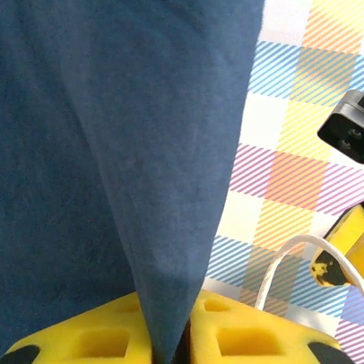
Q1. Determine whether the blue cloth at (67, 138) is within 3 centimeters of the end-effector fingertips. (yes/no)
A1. No

